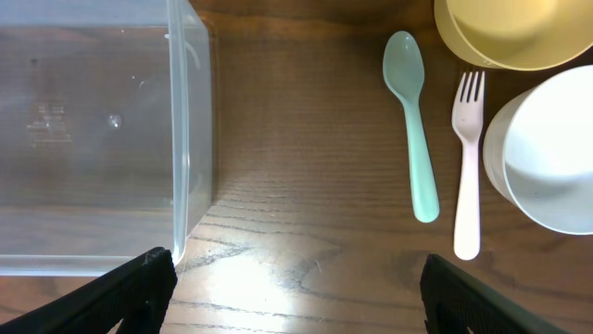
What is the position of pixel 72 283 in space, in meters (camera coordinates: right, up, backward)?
(-0.210, -0.111, -0.282)

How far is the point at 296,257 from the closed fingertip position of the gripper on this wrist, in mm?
185

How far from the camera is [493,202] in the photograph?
0.861 feet

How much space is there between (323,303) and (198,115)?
0.671 ft

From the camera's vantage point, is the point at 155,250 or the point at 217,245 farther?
the point at 217,245

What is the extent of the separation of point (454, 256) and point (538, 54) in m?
0.177

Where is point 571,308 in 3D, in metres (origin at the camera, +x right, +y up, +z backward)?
(0.252, -0.130, -0.272)

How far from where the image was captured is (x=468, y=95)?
0.249 meters

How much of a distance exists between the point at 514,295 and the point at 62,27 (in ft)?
1.524

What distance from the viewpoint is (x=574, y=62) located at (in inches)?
9.77

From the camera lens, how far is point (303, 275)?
27.5 centimetres

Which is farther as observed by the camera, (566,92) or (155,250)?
(566,92)

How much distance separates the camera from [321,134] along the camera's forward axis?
0.260 meters

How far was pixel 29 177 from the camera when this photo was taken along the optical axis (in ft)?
0.888

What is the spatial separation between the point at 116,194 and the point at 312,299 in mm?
203

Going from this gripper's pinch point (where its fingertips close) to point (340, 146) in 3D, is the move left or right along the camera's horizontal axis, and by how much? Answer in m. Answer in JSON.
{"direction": "right", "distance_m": 0.041}

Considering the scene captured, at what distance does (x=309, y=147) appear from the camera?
26.2 cm

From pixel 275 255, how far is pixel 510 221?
0.695 ft

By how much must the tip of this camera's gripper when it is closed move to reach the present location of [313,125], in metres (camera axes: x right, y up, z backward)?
(0.017, 0.069, -0.165)

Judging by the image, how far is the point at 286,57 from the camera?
25.3 centimetres

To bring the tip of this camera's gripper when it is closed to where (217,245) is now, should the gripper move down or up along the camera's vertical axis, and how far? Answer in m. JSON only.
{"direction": "down", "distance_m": 0.038}

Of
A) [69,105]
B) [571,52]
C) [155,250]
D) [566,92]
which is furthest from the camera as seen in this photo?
[69,105]

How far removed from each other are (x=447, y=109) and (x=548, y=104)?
78mm

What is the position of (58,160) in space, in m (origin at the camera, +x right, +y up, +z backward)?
(-0.212, 0.004, -0.268)

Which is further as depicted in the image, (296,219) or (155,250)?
(296,219)

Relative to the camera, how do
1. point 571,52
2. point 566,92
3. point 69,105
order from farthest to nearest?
point 69,105 > point 566,92 > point 571,52

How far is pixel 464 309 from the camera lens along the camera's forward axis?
0.071m
